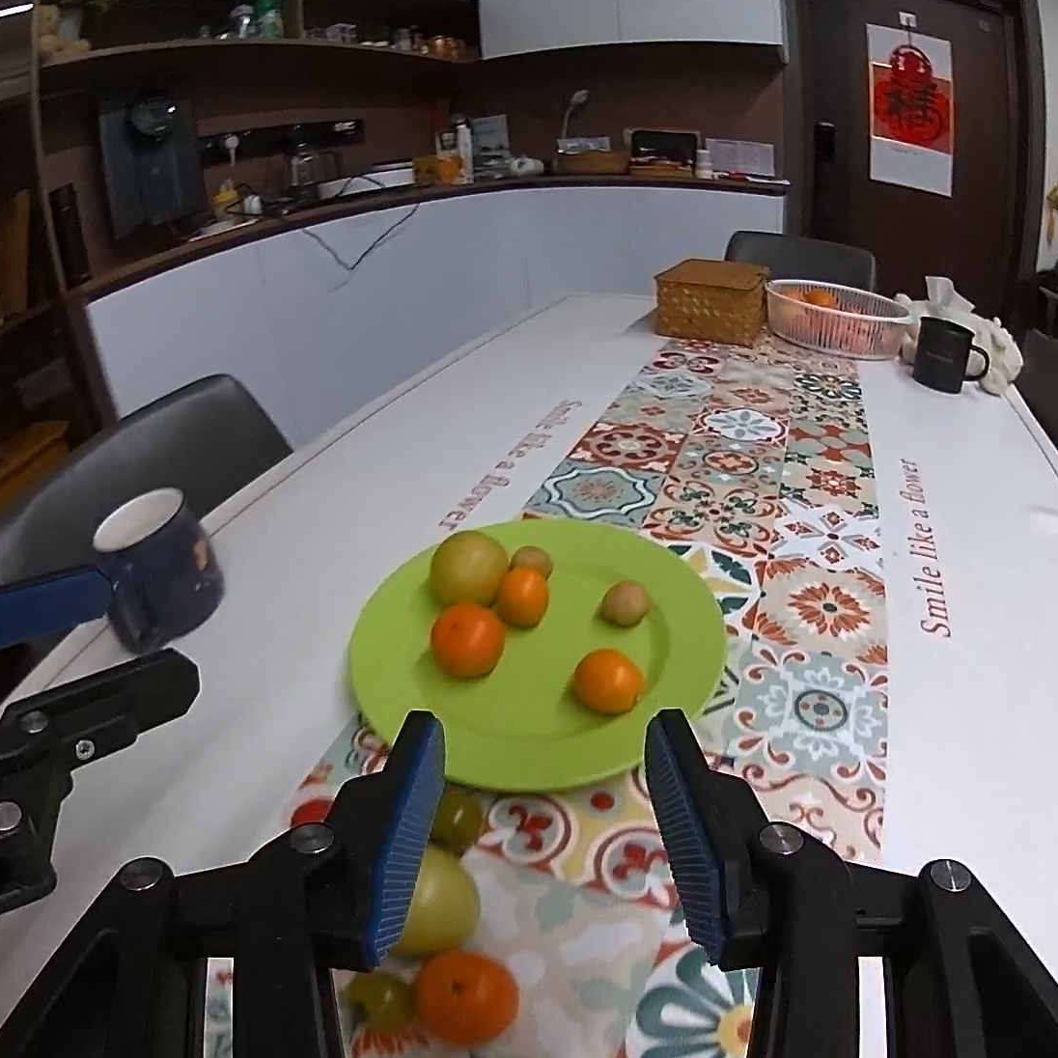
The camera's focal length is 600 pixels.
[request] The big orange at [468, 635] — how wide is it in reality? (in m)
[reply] I'd say 0.039m.
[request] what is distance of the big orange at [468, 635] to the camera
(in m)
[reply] The camera is 0.315m from the big orange at [468, 635].
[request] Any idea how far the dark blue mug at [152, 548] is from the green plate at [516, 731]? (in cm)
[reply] I get 26.8cm.
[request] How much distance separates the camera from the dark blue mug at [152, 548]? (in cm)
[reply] Somewhere near 33.5cm.
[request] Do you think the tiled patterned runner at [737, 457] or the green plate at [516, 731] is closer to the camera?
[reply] Should be the green plate.
